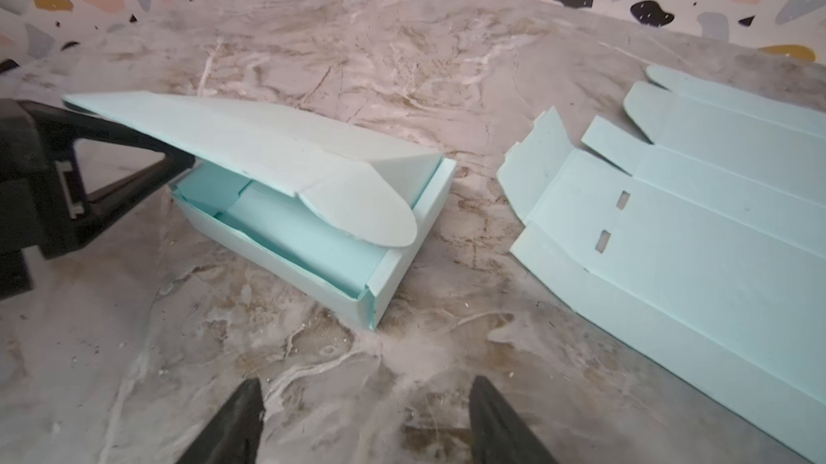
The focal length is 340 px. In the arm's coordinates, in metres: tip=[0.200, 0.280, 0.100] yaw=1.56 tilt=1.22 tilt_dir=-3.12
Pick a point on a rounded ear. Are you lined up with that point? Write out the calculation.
Rounded ear: pixel (361, 207)
Where the gripper would land if lowered straight down: (377, 453)
Offset right in the image ~ 0.000 m
Offset up in the image ~ 0.053 m
Image right, in the arm's axes = (cos(yaw), sin(yaw)) = (cos(1.56), sin(1.56)) = (0.011, 1.000)
Image up, in the arm's axes = (-sin(yaw), cos(yaw)) = (-1.000, 0.011)
Move = offset right * image right + offset up * image up = 0.000 * (0.011, 1.000) + 0.053 * (-1.000, 0.011) = (-0.053, 0.001) m
New position = tip + move = (0.200, 0.280) + (-0.053, 0.001) = (0.147, 0.281) m
Length of the move = sqrt((-0.053)**2 + 0.001**2) = 0.053 m
Lined up (within 0.02 m)? 0.053 >= 0.02, so no
